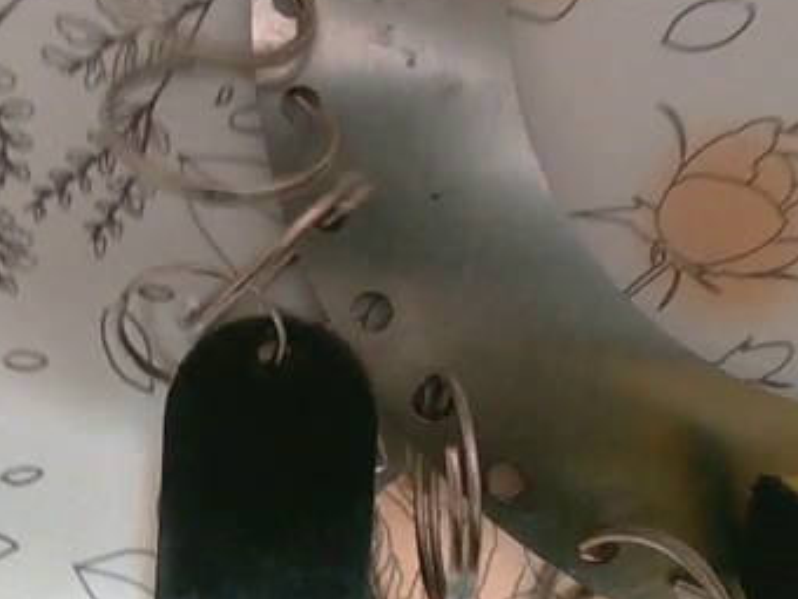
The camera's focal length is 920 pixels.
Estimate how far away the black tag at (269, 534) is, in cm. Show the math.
True span: about 2.2 cm
Opposite edges: (159, 530), (372, 539)
Span in the image = sqrt((372 - 159)^2 + (539 - 530)^2) = 213 px
Depth = focal length * true span / span in the image = 920 * 2.2 / 213 = 9.5 cm
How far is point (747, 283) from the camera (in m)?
0.097
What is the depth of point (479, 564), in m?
0.099
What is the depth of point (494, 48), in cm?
9.7
